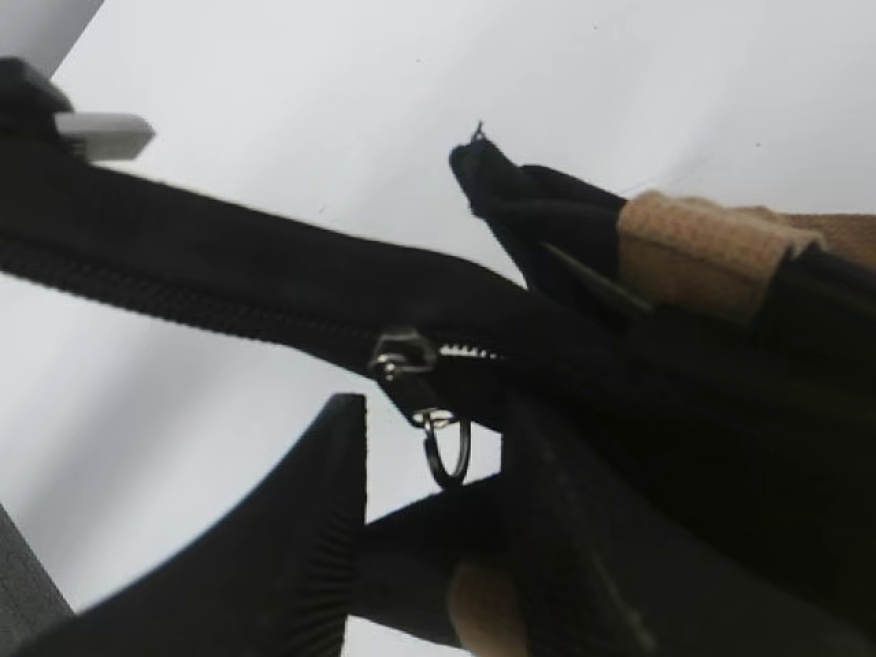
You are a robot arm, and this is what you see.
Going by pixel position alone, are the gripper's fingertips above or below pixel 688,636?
above
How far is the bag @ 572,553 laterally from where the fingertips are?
1.4 cm right
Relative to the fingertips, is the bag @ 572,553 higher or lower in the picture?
lower
